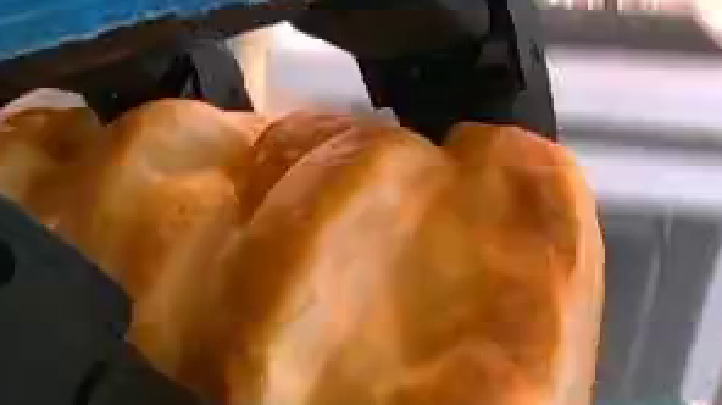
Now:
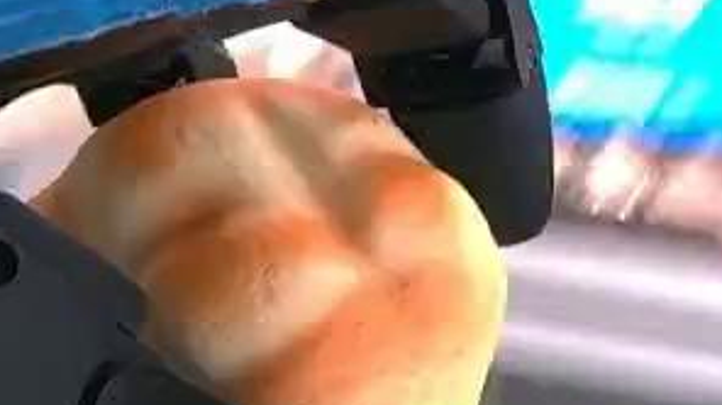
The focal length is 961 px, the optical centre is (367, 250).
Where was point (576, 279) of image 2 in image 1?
hidden
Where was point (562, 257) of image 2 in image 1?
hidden
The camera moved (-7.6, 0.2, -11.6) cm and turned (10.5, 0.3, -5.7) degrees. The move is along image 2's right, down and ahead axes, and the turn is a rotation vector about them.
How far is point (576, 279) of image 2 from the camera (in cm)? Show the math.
In image 1: hidden, so can't triangulate
Estimated depth ≈ 86.2 cm
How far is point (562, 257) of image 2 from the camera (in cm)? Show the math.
In image 1: hidden, so can't triangulate
Estimated depth ≈ 86.0 cm
